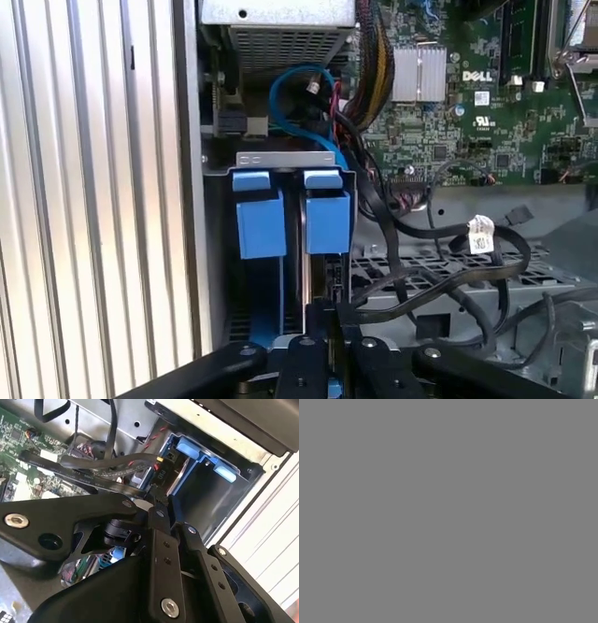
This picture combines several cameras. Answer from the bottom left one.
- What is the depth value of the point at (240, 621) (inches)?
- Around 2.7 in.
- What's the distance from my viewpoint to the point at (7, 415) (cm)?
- Somewhere near 28.1 cm.
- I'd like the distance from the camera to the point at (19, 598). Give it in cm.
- Somewhere near 6.2 cm.
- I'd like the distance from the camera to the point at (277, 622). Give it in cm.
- Roughly 8.1 cm.
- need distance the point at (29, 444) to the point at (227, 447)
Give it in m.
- Looks like 0.262 m.
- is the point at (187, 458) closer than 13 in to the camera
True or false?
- True.
